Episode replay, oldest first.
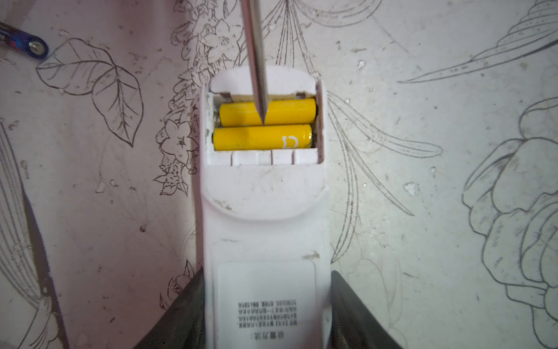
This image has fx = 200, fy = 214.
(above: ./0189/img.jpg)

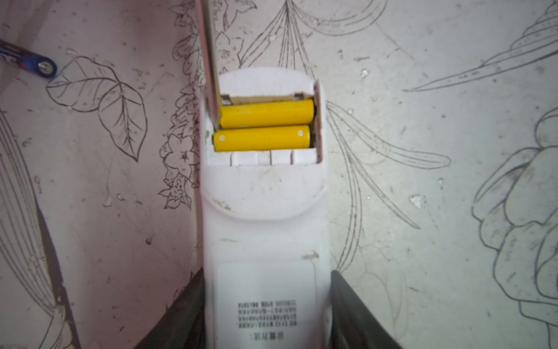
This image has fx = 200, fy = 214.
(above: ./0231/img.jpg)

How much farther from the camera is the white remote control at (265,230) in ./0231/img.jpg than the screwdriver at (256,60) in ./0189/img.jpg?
2.2 cm

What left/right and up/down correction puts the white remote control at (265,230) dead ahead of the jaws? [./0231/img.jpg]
left by 0.0 cm, up by 3.0 cm

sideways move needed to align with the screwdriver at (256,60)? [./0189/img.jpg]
left by 0.3 cm

